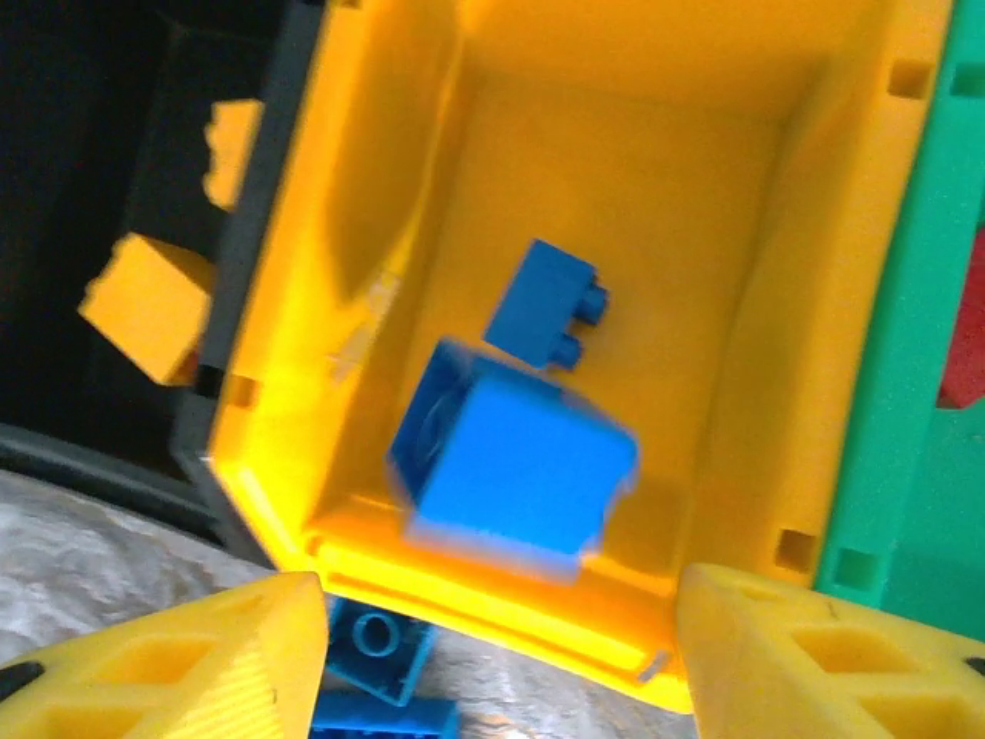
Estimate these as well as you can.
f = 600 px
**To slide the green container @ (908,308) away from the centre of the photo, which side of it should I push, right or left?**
left

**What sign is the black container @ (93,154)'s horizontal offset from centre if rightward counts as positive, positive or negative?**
negative

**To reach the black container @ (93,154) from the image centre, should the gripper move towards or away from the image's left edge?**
towards

